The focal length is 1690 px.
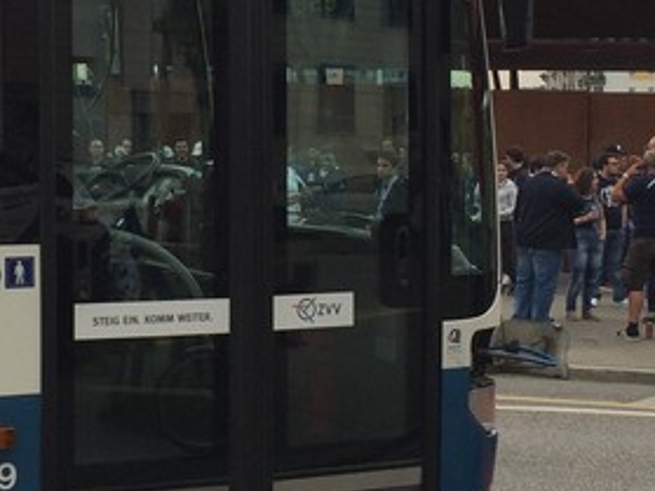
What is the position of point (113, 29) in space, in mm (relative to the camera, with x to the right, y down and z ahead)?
(-635, -641, 5008)

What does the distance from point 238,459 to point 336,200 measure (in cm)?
87

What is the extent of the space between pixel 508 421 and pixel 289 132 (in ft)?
20.8

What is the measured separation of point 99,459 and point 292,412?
641 millimetres

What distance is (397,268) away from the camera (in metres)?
5.50

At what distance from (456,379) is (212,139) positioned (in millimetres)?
1179

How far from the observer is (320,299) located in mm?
5341

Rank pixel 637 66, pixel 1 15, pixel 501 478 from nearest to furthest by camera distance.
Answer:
pixel 1 15, pixel 501 478, pixel 637 66

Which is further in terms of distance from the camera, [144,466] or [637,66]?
[637,66]

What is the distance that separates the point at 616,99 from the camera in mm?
23228

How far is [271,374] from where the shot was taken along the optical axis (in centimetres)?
524

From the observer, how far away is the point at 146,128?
200 inches

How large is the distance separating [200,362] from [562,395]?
26.5ft

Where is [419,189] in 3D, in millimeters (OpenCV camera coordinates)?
(295, -183, 5533)

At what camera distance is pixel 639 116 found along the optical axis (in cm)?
2300

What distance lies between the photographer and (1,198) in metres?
4.83

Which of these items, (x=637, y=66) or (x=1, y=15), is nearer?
(x=1, y=15)

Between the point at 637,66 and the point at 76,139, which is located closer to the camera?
the point at 76,139

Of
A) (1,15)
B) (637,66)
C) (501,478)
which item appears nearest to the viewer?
(1,15)

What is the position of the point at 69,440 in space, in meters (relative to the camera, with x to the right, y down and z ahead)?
(-0.76, 0.58, 4.97)

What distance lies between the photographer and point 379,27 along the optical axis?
547cm

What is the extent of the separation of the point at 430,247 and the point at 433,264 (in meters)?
0.05

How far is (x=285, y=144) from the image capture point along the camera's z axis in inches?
207
